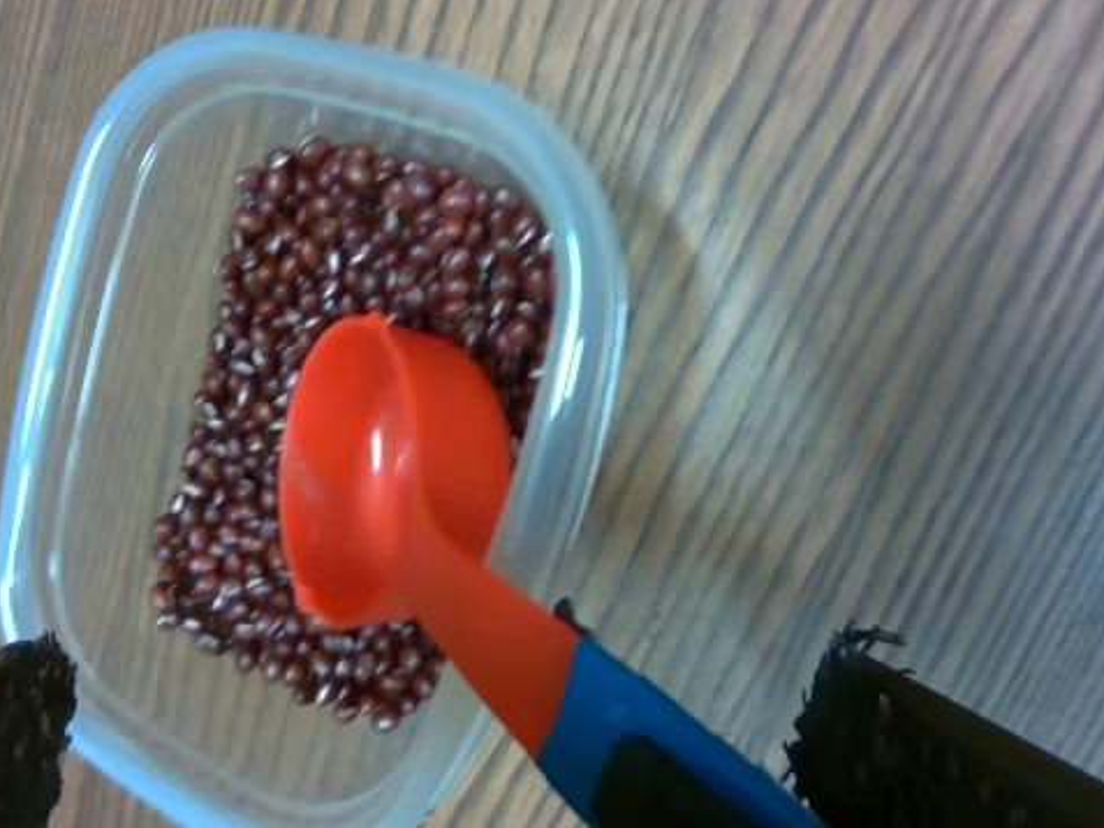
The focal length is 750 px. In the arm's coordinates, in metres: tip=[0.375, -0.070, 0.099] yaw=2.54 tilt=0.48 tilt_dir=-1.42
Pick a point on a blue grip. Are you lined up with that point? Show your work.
Blue grip: at (616, 704)
Spot straight below the gripper: (486, 634)
Offset right in the picture ~ 0.020 m
Offset up in the picture ~ -0.004 m
Picture right, in the arm's axes = (cos(yaw), sin(yaw)) = (cos(2.54), sin(2.54)) = (-0.824, 0.566)
Picture up, in the arm's axes = (-sin(yaw), cos(yaw)) = (-0.566, -0.824)
Move = offset right * picture right + offset up * picture up = 0.020 * (-0.824, 0.566) + (-0.004) * (-0.566, -0.824) = (-0.014, 0.015) m
New position = tip + move = (0.375, -0.070) + (-0.014, 0.015) = (0.361, -0.055) m
Length of the move = sqrt((-0.014)**2 + 0.015**2) = 0.021 m
Lined up (within 0.02 m)? 0.021 >= 0.02, so no
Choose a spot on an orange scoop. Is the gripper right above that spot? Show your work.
Orange scoop: at (424, 466)
Spot straight below the gripper: (486, 634)
Offset right in the picture ~ -0.020 m
Offset up in the picture ~ 0.020 m
Picture right, in the arm's axes = (cos(yaw), sin(yaw)) = (cos(2.54), sin(2.54)) = (-0.824, 0.566)
Picture up, in the arm's axes = (-sin(yaw), cos(yaw)) = (-0.566, -0.824)
Move = offset right * picture right + offset up * picture up = -0.020 * (-0.824, 0.566) + 0.020 * (-0.566, -0.824) = (0.005, -0.028) m
New position = tip + move = (0.375, -0.070) + (0.005, -0.028) = (0.380, -0.098) m
Length of the move = sqrt(0.005**2 + (-0.028)**2) = 0.028 m
Lined up (within 0.02 m)? 0.028 >= 0.02, so no
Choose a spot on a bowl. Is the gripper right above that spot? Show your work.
Bowl: at (79, 493)
Spot straight below the gripper: (486, 634)
Offset right in the picture ~ -0.109 m
Offset up in the picture ~ 0.007 m
Picture right, in the arm's axes = (cos(yaw), sin(yaw)) = (cos(2.54), sin(2.54)) = (-0.824, 0.566)
Picture up, in the arm's axes = (-sin(yaw), cos(yaw)) = (-0.566, -0.824)
Move = offset right * picture right + offset up * picture up = -0.109 * (-0.824, 0.566) + 0.007 * (-0.566, -0.824) = (0.086, -0.067) m
New position = tip + move = (0.375, -0.070) + (0.086, -0.067) = (0.461, -0.137) m
Length of the move = sqrt(0.086**2 + (-0.067)**2) = 0.109 m
Lined up (within 0.02 m)? 0.109 >= 0.02, so no
